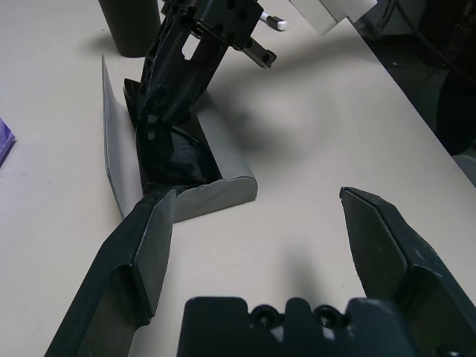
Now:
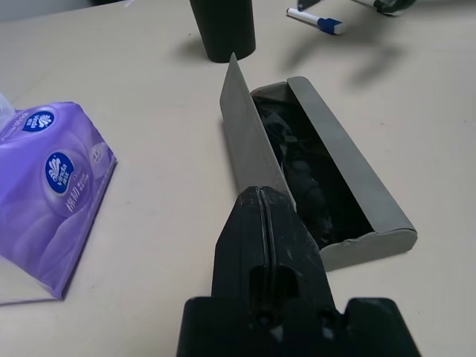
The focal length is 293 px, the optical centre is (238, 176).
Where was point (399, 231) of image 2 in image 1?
[241, 179]
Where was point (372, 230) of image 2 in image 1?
[221, 178]
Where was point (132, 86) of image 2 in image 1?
[37, 73]
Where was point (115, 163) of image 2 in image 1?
[13, 141]
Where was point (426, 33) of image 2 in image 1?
[300, 47]
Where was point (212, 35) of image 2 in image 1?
[120, 31]
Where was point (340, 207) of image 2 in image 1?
[203, 165]
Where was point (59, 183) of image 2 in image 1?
out of view
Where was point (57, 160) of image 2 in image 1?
out of view
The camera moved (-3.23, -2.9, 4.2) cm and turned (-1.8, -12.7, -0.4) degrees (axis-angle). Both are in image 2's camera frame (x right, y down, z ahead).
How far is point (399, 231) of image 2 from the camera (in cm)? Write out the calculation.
Match in image 1: (241, 179)
Lens distortion: small
Without the rotation = (241, 179) rotated by (1.8, 12.7, 0.4) degrees = (307, 170)
Parallax in x = 307 - 399 = -92 px
Pixels from centre = 307 - 238 = 69 px
Depth = (focal length * move right - pixels from centre * move ahead) / parallax = (293 * (-3.23) - 69 * 4.2) / (-92) = (-946.39 - 289.8) / (-92) = -1236.19 / (-92) = 13.4 cm
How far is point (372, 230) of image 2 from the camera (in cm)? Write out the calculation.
Match in image 1: (221, 178)
Lens distortion: small
Without the rotation = (221, 178) rotated by (1.8, 12.7, 0.4) degrees = (286, 169)
Parallax in x = 286 - 372 = -86 px
Pixels from centre = 286 - 238 = 48 px
Depth = (focal length * move right - pixels from centre * move ahead) / parallax = (293 * (-3.23) - 48 * 4.2) / (-86) = (-946.39 - 201.6) / (-86) = -1147.99 / (-86) = 13.3 cm
